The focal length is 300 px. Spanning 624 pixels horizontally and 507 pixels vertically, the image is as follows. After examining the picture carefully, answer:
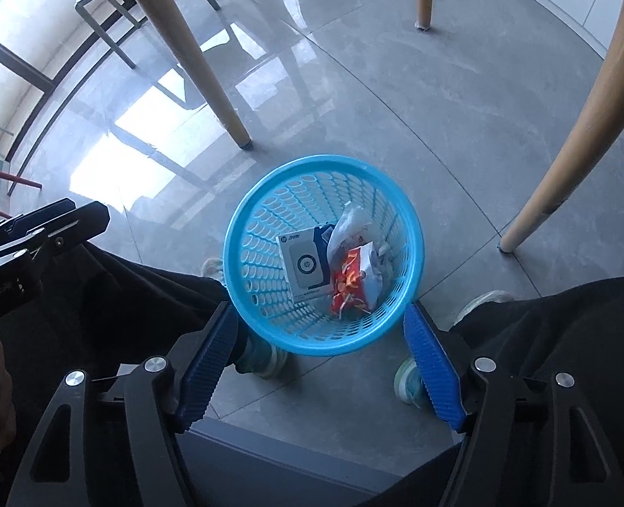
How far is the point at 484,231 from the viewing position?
0.556 m

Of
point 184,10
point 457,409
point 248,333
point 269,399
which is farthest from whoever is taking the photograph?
point 184,10

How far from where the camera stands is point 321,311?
53.6cm

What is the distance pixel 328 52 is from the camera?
28.15 inches

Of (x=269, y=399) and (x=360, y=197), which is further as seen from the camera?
(x=269, y=399)

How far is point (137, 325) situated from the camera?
0.333 meters

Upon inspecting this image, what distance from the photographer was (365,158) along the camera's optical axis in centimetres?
64.3

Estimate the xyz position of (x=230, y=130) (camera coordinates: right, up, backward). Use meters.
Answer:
(-0.190, 0.279, -0.633)

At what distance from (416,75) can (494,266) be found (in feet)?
1.663

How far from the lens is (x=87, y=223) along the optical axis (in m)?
0.130

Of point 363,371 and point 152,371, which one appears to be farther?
point 363,371

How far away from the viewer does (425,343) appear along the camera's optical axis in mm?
94

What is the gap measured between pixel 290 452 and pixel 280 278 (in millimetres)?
377

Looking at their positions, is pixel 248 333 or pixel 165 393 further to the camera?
pixel 248 333

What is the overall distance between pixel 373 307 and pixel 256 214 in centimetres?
23.2

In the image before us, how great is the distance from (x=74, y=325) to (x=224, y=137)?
2.150 ft

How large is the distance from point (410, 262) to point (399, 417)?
38.5 centimetres

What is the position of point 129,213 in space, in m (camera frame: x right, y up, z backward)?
(-0.573, 0.116, -0.812)

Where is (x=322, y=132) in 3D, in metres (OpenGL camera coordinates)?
(0.025, 0.289, -0.680)

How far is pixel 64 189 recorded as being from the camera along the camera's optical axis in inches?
38.22

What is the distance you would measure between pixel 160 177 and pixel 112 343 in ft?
2.107

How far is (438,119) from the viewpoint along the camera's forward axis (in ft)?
2.006

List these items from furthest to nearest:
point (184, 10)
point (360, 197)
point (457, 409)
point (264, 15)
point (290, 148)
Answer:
point (184, 10) → point (264, 15) → point (290, 148) → point (360, 197) → point (457, 409)
